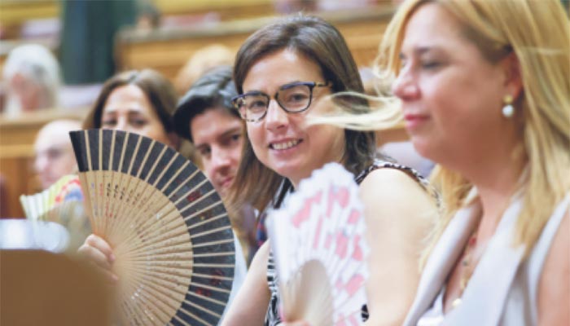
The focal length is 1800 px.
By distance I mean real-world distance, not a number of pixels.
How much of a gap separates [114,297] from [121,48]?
7.68 metres

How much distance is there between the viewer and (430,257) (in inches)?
93.7

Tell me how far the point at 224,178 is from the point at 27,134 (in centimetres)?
380

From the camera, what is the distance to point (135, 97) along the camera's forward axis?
461 cm

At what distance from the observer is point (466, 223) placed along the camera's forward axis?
2.32 metres

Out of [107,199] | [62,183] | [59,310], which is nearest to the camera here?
[59,310]

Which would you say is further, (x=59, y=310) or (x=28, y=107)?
(x=28, y=107)

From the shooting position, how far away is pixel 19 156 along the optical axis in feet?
25.3

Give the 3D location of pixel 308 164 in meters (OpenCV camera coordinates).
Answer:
(0.04, 0.00, 3.05)

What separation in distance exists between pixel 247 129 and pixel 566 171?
1.36m

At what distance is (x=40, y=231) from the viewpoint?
248cm

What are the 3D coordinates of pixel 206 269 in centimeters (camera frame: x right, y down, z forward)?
(-13, 18, 308)

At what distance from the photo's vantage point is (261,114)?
3121 millimetres

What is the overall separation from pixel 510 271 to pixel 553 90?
0.73 ft

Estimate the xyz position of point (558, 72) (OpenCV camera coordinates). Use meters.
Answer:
(0.32, -0.11, 2.11)

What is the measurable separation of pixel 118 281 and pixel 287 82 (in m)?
0.45

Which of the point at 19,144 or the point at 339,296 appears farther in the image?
the point at 19,144

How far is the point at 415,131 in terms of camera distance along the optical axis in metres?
2.16

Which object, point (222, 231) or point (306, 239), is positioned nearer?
point (306, 239)

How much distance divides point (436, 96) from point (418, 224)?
58 centimetres

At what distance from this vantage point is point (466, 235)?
232cm

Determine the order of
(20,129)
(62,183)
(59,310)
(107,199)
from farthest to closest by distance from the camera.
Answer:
(20,129), (62,183), (107,199), (59,310)

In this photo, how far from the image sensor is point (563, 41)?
2.12 m
